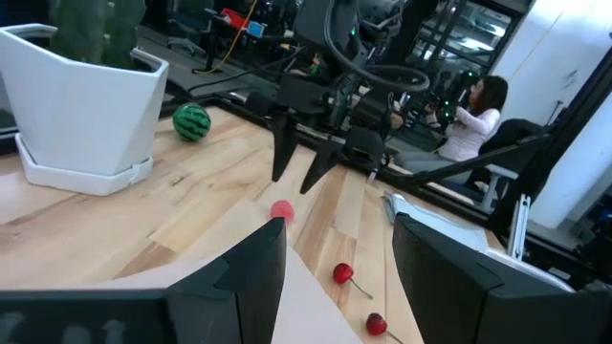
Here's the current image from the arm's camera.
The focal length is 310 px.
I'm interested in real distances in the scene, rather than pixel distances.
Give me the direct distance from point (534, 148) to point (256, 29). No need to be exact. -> Around 399 cm.
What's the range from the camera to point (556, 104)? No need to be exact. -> Around 358 cm.
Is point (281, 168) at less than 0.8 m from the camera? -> Yep.
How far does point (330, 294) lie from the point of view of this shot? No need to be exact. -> Around 34 cm.
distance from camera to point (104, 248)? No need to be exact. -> Around 28 cm.
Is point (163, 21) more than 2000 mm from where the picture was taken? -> Yep.
